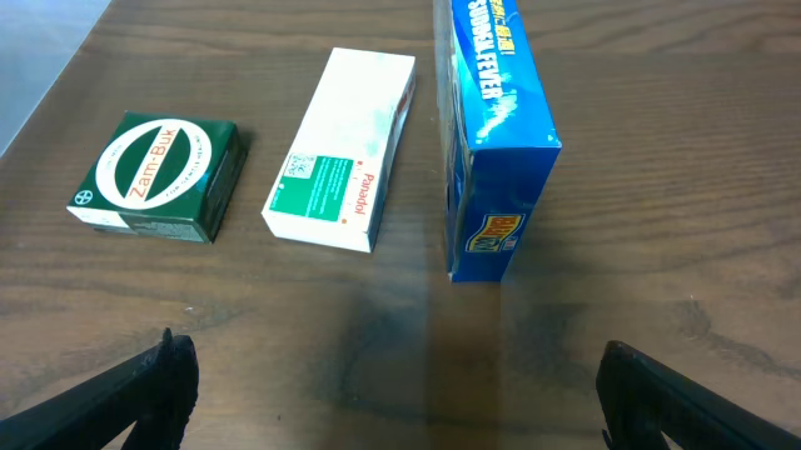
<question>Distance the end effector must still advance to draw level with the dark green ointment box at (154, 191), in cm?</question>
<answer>Close to 10.8 cm.</answer>
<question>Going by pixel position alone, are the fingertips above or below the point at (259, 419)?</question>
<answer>In the photo, the fingertips are above the point at (259, 419).</answer>
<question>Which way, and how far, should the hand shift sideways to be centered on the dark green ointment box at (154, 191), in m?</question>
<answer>It comes to 0.116 m left.</answer>
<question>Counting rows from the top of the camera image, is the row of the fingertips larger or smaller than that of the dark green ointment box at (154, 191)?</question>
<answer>The row number is larger for the fingertips.</answer>
